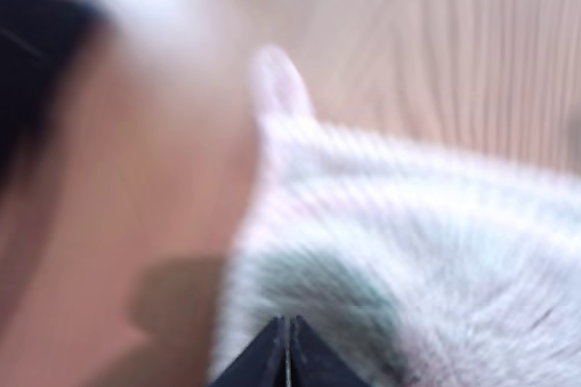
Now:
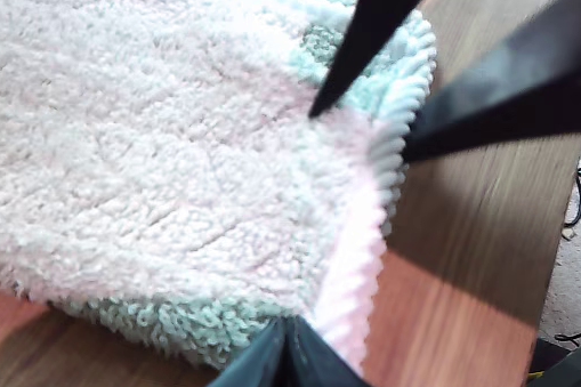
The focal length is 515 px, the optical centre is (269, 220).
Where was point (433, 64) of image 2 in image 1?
out of view
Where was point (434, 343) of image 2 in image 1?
out of view
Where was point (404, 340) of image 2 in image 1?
out of view
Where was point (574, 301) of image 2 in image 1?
out of view
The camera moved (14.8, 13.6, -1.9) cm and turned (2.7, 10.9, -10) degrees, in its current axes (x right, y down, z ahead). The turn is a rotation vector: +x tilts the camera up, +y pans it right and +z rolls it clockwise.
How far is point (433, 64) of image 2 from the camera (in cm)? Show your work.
Same point in image 1: out of view, so can't triangulate
Estimated depth ≈ 17.4 cm
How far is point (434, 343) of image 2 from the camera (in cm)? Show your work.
Same point in image 1: out of view, so can't triangulate
Estimated depth ≈ 13.9 cm
